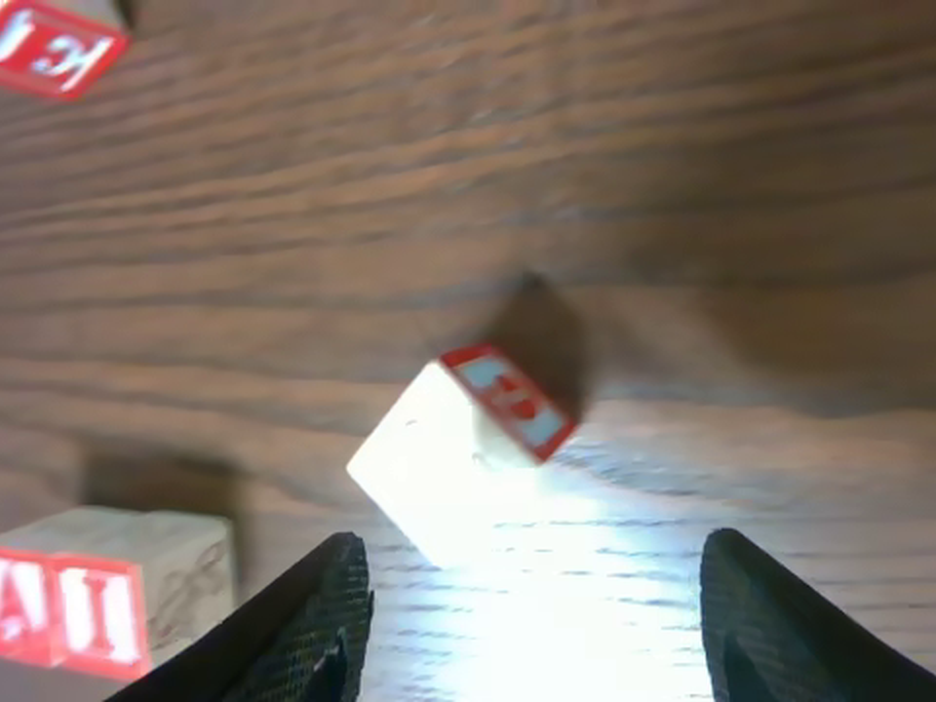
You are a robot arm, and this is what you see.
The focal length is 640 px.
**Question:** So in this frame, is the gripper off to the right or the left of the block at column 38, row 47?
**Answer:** right

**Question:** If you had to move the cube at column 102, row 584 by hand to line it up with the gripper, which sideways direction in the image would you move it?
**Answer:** right

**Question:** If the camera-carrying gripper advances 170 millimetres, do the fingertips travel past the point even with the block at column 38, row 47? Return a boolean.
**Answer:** true

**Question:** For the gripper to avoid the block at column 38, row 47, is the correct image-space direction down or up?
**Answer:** down

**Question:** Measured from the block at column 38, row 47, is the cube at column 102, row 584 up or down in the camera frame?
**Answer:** down

